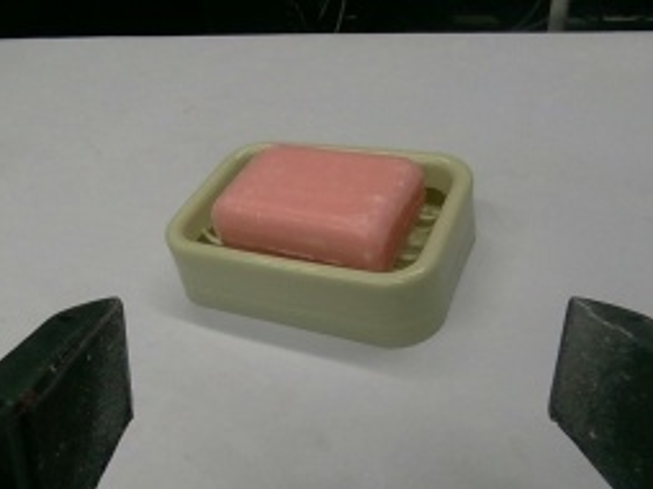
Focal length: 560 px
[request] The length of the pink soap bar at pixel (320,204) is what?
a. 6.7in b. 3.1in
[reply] b
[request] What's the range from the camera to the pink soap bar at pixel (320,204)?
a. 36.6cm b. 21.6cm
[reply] b
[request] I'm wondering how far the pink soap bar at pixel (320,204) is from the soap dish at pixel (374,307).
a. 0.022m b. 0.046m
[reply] b
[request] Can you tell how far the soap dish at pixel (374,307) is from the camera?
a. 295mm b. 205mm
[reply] b
